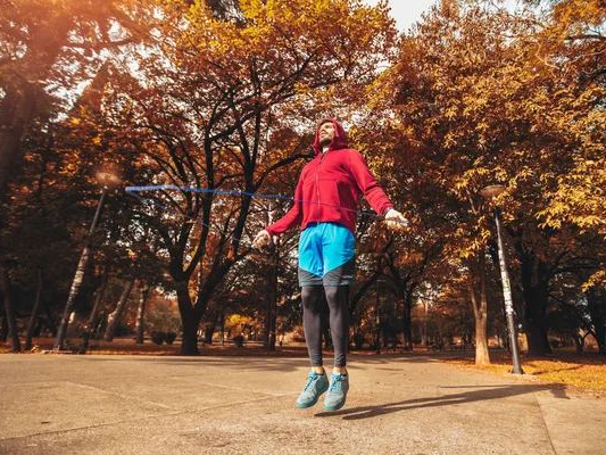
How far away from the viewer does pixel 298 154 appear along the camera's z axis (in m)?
17.5

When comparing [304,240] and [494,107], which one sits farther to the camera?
[494,107]

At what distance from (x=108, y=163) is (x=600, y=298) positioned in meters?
35.5

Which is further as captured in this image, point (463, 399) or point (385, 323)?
point (385, 323)

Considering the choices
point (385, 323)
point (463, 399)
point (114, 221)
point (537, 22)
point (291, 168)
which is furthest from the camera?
point (385, 323)

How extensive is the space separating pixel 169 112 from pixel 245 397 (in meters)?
13.9

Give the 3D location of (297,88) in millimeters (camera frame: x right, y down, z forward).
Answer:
(-193, -5110, 13549)

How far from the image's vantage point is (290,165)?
20.8m

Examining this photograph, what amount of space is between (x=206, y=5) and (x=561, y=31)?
1110cm

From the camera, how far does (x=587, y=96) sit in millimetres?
9436

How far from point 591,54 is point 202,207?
14443 millimetres

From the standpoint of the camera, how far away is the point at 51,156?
14357 millimetres

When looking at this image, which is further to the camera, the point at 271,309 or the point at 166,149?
the point at 271,309

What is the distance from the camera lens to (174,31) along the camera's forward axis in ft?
41.5

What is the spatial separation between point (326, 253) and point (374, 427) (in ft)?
4.24

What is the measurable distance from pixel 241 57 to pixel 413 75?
5831mm

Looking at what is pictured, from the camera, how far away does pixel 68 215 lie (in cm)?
1539

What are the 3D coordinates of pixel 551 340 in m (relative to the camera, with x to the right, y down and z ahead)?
(45.87, 20.82, 66.11)

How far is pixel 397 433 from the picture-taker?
2.12 m

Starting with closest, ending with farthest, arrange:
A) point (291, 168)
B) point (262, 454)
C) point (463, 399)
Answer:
point (262, 454) < point (463, 399) < point (291, 168)

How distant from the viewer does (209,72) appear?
13.5 metres

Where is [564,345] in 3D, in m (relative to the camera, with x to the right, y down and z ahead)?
(46.61, 20.95, 63.89)

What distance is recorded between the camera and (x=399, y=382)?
16.0 feet
